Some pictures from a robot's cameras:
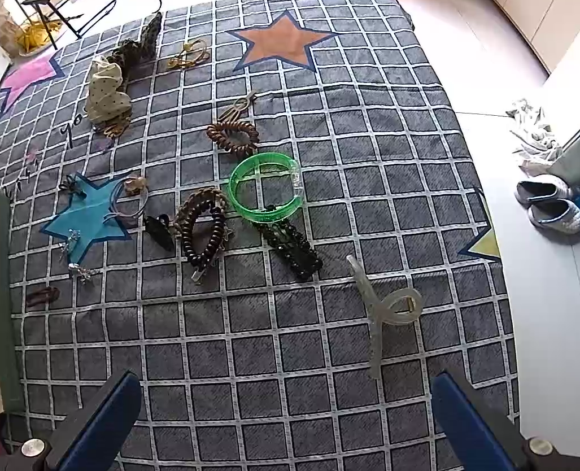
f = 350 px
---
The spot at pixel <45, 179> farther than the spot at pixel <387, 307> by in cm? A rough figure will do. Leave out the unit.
10

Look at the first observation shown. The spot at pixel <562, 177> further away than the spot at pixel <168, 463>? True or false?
True.

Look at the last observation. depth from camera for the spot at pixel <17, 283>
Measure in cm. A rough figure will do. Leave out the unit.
33

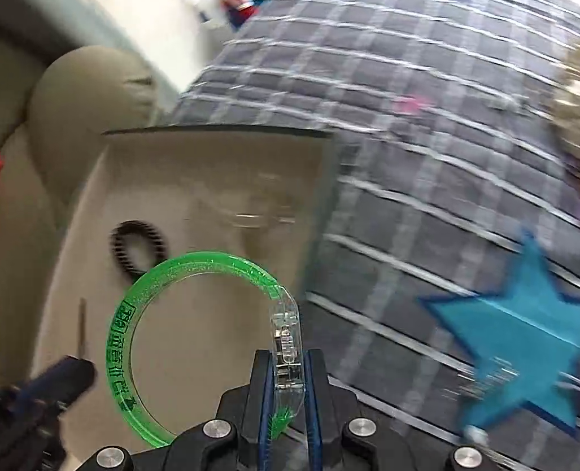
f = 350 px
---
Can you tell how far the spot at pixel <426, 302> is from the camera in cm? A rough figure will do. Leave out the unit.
19

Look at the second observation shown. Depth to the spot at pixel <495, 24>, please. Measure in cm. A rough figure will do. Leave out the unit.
24

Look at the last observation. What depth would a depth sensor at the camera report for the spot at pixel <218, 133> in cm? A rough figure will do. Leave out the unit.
24

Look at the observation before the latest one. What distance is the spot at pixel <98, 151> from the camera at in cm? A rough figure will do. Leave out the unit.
39

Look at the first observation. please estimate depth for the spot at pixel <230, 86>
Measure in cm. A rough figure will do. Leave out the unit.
41

